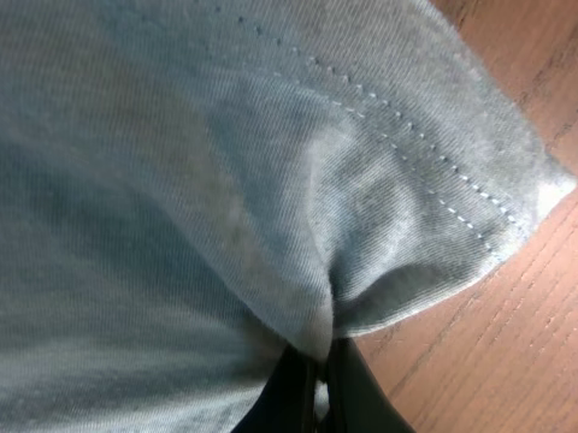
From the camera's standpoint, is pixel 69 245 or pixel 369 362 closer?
pixel 69 245

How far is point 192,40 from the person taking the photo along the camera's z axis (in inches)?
2.47

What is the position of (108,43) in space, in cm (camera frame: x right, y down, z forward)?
(-2.8, -2.7, 6.3)

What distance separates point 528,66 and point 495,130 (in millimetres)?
13

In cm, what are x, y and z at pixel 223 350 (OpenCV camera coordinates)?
(-1.5, 3.2, 9.4)

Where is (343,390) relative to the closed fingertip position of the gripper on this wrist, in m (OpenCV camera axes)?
(0.002, -0.006, -0.032)

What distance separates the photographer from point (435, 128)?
0.236 feet

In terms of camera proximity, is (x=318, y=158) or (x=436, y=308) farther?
(x=436, y=308)

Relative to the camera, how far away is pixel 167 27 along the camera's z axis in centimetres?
6.2

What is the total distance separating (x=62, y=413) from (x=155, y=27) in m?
0.090

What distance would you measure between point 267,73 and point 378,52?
0.063 ft

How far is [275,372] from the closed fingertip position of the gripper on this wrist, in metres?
0.026

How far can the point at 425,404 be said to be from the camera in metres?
0.120

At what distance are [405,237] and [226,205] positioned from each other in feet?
0.126

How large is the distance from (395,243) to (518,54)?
0.043 m

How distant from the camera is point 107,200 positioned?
75mm

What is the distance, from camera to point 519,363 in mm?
117

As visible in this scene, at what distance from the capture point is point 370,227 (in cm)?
8.1

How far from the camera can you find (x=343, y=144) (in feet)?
0.239

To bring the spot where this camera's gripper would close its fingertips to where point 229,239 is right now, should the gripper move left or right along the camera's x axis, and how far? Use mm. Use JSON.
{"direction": "left", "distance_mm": 18}

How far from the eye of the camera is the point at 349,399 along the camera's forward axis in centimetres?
6.0

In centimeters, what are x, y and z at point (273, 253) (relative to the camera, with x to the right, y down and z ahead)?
(-0.3, 0.8, 8.1)

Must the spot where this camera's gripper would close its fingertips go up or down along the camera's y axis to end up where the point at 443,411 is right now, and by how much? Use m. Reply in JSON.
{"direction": "down", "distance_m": 0.029}

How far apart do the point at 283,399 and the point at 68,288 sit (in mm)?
51

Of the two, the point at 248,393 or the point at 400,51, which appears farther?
the point at 248,393
